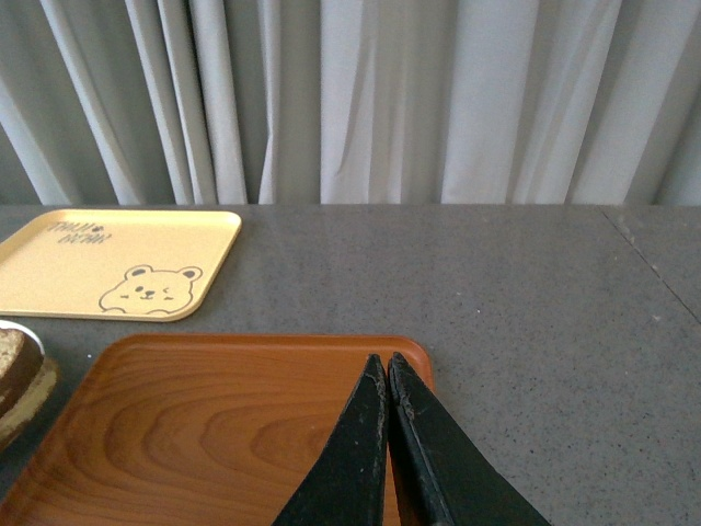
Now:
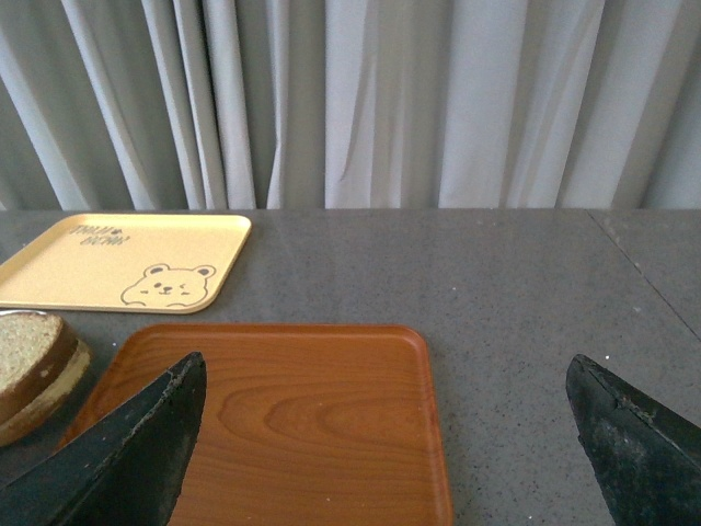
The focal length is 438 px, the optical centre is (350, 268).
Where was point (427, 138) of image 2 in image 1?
[430, 129]
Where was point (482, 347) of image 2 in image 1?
[490, 361]
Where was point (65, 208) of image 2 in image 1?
[44, 202]
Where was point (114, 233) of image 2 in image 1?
[95, 231]
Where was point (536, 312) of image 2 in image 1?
[547, 321]
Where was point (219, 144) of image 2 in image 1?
[207, 135]
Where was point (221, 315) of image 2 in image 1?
[207, 322]
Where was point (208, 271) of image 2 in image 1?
[194, 273]
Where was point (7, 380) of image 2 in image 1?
out of view
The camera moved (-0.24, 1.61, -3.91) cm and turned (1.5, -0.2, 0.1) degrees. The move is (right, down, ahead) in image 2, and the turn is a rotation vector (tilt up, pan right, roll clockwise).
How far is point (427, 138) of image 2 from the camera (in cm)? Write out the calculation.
Same point in image 1: (430, 129)
Lens distortion: small
With the camera's turn undone = (430, 129) rotated by (-1.5, 0.2, -0.1) degrees = (431, 141)
Disparity in x = 431 - 427 = 4 px, too small to triangulate
Depth by eye: about 65.0 cm
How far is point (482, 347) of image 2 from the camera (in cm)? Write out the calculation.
Same point in image 1: (490, 361)
Lens distortion: small
With the camera's turn undone = (490, 361) rotated by (-1.5, 0.2, -0.1) degrees = (493, 373)
Disparity in y = 373 - 347 = 26 px
Pixels from centre = 373 - 268 = 105 px
Depth = (focal length * move down - pixels from centre * move ahead) / disparity = (438 * 1.61 - 105 * (-3.91)) / 26 = (705.18 - (-410.55)) / 26 = 1115.73 / 26 = 42.9 cm
